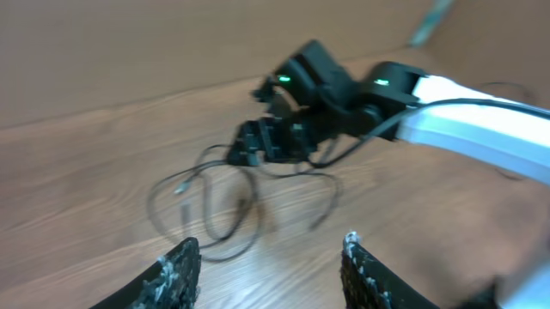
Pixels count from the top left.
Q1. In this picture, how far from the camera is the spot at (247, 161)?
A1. ~403 millimetres

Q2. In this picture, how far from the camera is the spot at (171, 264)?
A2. ~72 millimetres

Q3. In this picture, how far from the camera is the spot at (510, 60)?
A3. ~833 millimetres

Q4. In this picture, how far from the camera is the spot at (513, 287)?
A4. ~391 millimetres

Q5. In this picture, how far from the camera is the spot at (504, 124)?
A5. ~256 millimetres

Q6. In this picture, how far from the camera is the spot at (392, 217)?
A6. ~662 millimetres

